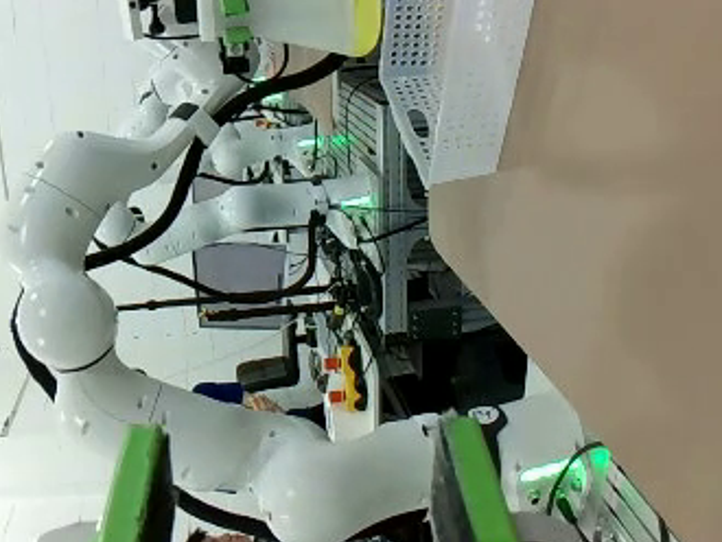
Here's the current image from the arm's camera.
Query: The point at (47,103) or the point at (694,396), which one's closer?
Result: The point at (694,396)
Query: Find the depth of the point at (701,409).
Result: 47 centimetres
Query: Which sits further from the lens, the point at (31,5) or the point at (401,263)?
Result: The point at (31,5)
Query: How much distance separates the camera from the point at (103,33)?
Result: 402 centimetres
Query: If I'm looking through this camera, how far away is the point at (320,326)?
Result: 267 centimetres
